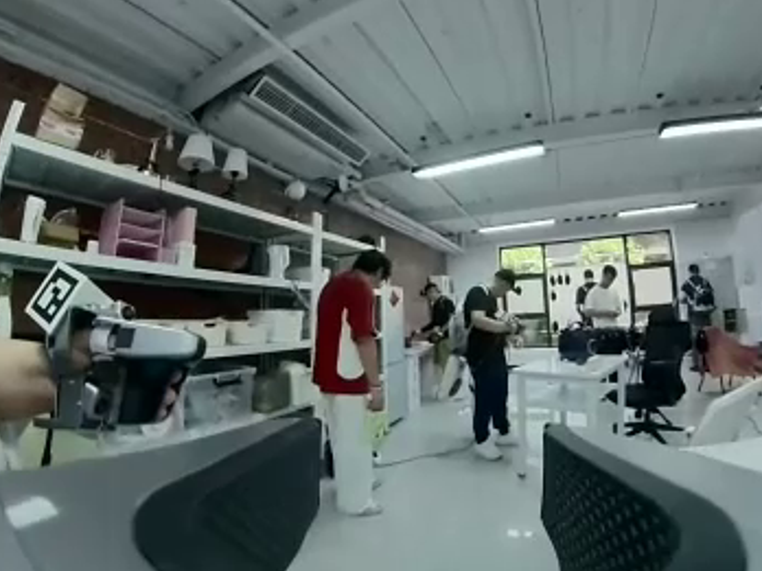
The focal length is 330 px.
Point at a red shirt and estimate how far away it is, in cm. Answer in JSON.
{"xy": [344, 303], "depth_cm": 164.8}
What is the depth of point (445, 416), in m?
3.658
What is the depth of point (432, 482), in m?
2.106
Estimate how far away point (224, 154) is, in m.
2.525
